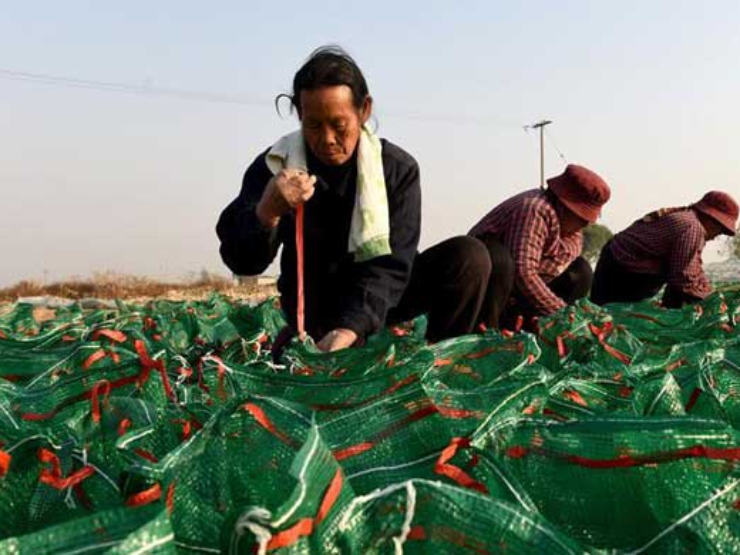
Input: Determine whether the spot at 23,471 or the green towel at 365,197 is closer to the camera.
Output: spot at 23,471
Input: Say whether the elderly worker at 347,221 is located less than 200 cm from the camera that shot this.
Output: No
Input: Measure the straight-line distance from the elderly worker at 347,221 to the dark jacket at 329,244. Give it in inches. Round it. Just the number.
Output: 4
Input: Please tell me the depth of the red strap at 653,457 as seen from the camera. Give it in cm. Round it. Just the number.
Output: 194
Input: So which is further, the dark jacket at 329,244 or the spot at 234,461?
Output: dark jacket at 329,244
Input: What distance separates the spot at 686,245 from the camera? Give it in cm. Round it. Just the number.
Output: 546
